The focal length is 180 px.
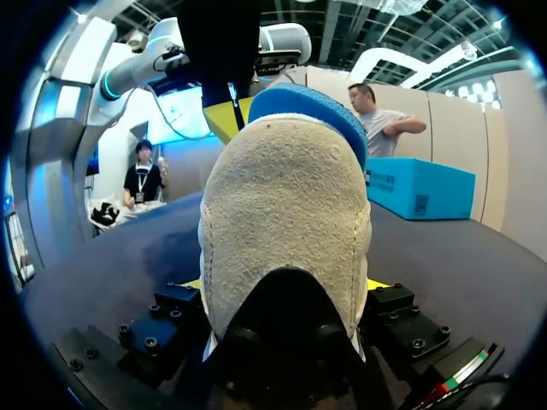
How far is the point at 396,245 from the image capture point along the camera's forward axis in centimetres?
22.9

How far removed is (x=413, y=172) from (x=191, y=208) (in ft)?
1.752

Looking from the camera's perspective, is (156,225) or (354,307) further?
(156,225)

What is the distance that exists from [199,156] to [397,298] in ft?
7.271

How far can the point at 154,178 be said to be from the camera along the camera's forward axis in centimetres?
151.5

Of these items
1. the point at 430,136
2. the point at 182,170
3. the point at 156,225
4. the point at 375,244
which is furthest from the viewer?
the point at 182,170

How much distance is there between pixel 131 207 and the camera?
1.274 metres

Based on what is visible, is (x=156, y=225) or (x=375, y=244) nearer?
(x=375, y=244)

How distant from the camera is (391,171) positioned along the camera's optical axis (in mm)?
408

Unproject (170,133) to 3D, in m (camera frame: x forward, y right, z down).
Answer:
(1.709, -1.387, -0.926)

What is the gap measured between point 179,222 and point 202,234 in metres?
0.305

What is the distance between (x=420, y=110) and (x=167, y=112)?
297.5 centimetres

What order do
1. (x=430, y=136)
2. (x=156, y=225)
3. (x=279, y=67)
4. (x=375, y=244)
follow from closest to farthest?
(x=279, y=67)
(x=375, y=244)
(x=156, y=225)
(x=430, y=136)

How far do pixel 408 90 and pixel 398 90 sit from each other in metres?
0.129

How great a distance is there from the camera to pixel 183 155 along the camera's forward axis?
6.203 feet

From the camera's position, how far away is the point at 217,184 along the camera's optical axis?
0.061 metres

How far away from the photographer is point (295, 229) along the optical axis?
0.186ft

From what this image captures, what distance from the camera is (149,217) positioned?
0.334 m

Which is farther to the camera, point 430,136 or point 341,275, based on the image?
point 430,136

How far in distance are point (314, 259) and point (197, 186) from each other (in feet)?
7.312

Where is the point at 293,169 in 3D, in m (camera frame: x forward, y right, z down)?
(0.057, 0.003, -0.013)

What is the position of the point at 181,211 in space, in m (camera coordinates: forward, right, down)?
(0.389, -0.254, 0.003)

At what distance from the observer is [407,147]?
153.4cm
